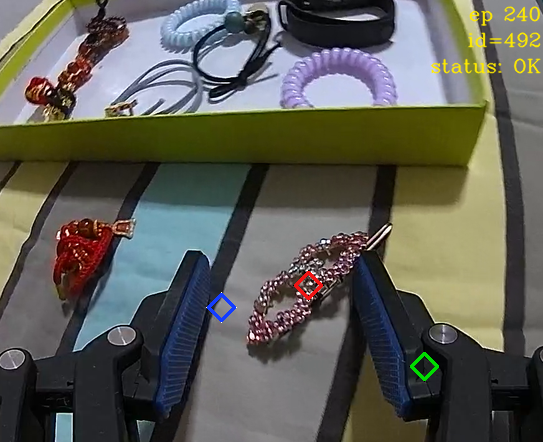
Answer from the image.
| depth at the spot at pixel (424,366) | 7.6 cm |
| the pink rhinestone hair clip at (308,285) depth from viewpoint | 12.6 cm |
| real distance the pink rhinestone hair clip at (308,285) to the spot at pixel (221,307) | 3.1 cm |
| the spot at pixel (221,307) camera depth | 13.0 cm |
